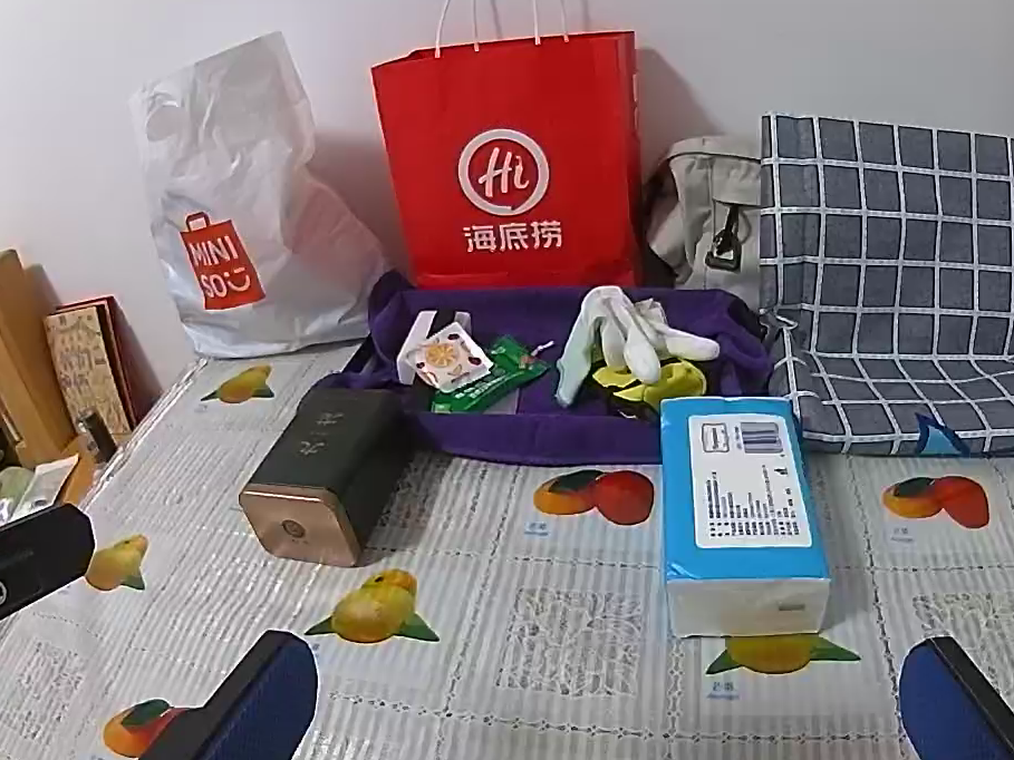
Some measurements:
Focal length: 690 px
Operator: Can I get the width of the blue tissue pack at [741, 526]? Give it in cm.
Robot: 8.8
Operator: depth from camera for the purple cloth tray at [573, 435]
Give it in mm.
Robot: 494
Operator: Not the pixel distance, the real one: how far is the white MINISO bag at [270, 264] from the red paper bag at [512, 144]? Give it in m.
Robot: 0.250
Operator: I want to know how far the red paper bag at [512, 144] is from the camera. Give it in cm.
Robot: 57.3
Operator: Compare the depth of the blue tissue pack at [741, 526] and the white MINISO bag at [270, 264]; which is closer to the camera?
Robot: blue tissue pack
